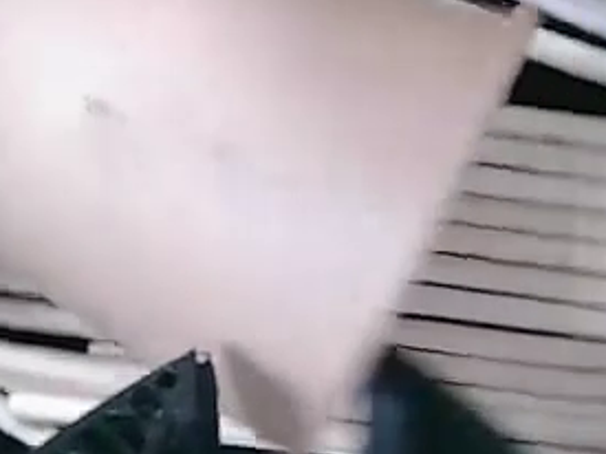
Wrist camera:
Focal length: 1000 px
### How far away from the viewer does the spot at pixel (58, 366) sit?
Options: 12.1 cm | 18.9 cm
18.9 cm

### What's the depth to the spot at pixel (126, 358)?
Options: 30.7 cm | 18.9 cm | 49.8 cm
18.9 cm

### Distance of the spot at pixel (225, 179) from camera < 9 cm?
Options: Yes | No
No

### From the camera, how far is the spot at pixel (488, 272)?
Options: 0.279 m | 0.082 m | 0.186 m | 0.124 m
0.186 m

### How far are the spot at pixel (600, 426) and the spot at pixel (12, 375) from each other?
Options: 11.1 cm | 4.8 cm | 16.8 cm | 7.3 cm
11.1 cm

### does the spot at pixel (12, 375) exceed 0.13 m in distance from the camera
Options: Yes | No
Yes

